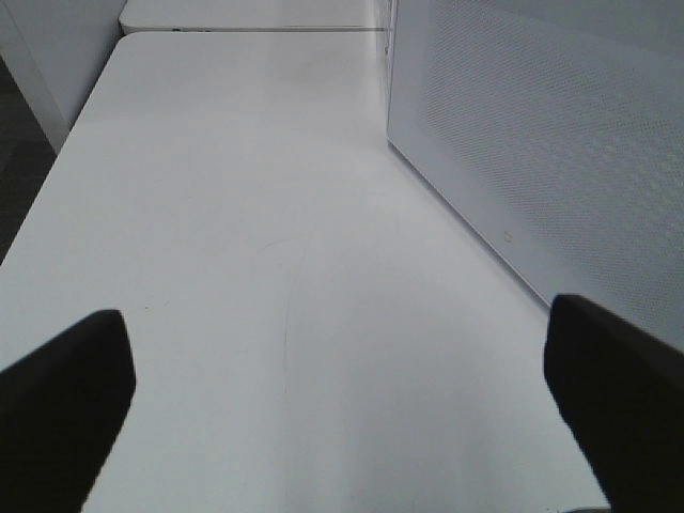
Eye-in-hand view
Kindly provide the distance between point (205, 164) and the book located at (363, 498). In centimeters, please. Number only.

can't see any book

Is there a white perforated panel in this image?

yes

Point (40, 39) is how far from point (58, 118), in centimeters? Number only.

8.2

How far is point (102, 351) from me, looking through this camera, in centimeters? Number only.

10.9

